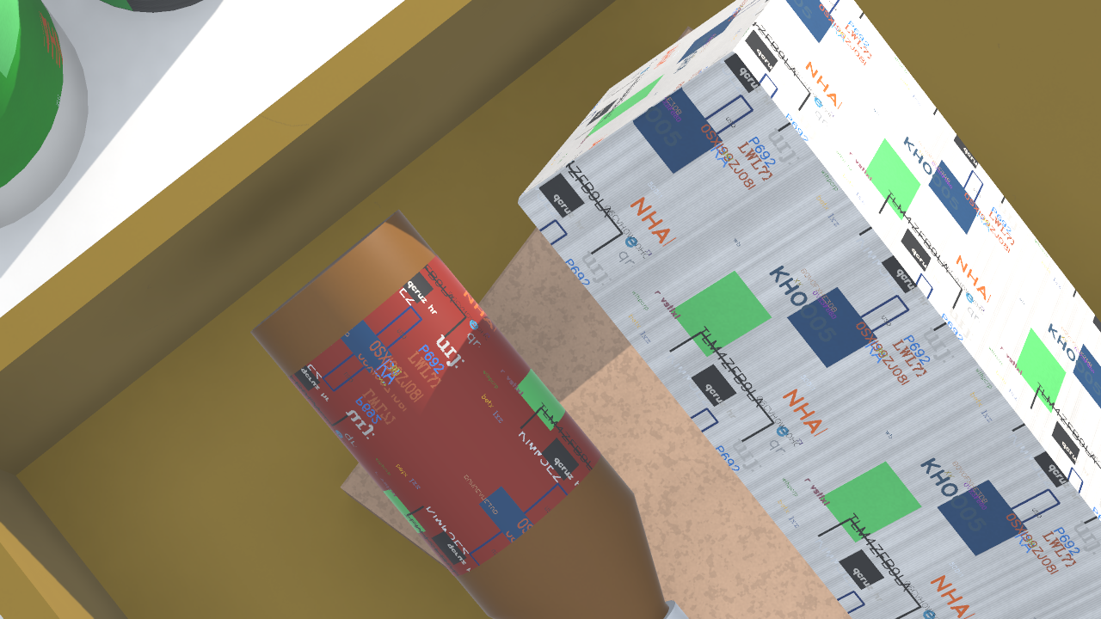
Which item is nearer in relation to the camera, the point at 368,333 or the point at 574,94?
the point at 368,333

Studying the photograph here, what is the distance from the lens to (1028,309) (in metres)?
0.63

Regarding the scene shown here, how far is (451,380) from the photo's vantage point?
2.159 ft

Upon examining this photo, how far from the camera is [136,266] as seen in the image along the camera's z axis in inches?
25.18

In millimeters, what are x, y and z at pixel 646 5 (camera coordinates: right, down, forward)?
(28, -88, 766)

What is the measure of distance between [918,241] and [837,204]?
25 millimetres

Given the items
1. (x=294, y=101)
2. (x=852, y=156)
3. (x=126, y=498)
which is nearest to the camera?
(x=852, y=156)

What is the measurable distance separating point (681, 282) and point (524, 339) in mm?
117

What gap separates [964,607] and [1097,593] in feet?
0.10

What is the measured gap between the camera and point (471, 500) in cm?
66.0

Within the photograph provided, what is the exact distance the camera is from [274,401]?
0.75 meters

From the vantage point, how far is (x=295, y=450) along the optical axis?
2.454 feet

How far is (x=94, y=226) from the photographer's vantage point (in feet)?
2.49

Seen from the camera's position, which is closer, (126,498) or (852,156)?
(852,156)

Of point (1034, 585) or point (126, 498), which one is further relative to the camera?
point (126, 498)

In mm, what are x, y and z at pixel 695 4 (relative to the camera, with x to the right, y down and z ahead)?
(42, -88, 766)

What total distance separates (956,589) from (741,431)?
0.06 metres

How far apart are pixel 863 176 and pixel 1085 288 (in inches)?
7.15

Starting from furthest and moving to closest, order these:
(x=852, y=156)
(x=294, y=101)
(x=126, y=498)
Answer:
(x=126, y=498)
(x=294, y=101)
(x=852, y=156)

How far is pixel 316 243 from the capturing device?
757 millimetres

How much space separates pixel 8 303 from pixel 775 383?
0.832ft

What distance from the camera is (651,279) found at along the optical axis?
0.61 metres

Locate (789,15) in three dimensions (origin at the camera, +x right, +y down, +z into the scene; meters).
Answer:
(0.055, -0.068, 0.607)
